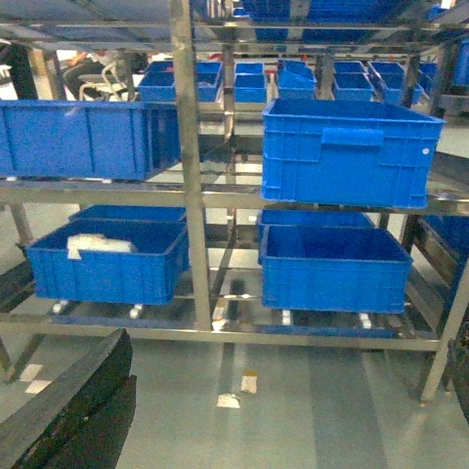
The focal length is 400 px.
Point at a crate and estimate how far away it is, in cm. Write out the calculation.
Pixel: (331, 151)
Opposite edges: (263, 147), (432, 158)
Size in pixels = √((432 − 263)² + (158 − 147)²) = 169 px
Physical size ≈ 30.4 cm
Depth = focal length × physical size ÷ size in pixels = 400 × 30.4 ÷ 169 = 72.0 cm
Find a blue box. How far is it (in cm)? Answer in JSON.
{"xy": [142, 277], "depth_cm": 113.1}
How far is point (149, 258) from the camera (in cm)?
110.6
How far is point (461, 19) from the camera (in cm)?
90.6
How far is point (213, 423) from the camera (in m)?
1.12
